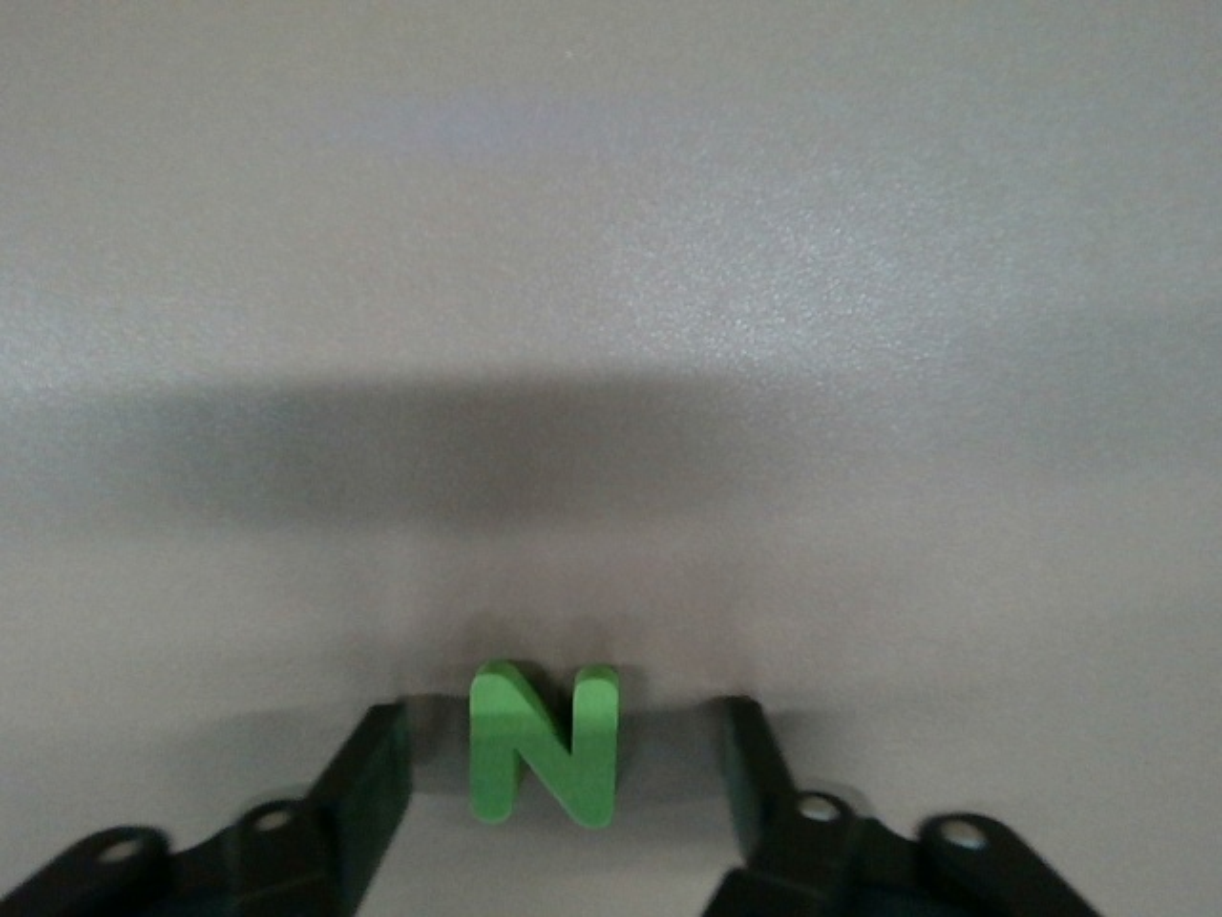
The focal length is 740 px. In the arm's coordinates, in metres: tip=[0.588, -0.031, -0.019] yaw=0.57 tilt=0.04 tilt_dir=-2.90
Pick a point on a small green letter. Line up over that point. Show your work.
Small green letter: at (516, 734)
Going straight down, the gripper lands at: (566, 730)
Gap right in the image ≈ -0.008 m
Gap up in the image ≈ 0.008 m
Image right, in the arm's axes = (cos(yaw), sin(yaw)) = (cos(0.57), sin(0.57)) = (0.842, 0.540)
Image up, in the arm's axes = (-sin(yaw), cos(yaw)) = (-0.540, 0.842)
Move = gap right · image right + gap up · image up = -0.008 · (0.842, 0.540) + 0.008 · (-0.540, 0.842) = (-0.011, 0.002) m
Goal = tip + move = (0.588, -0.031) + (-0.011, 0.002) = (0.577, -0.029) m
Length of the move = √((-0.011)² + 0.002²) = 0.011 m
Already lined up (within 0.02 m)? 0.011 < 0.02, so yes
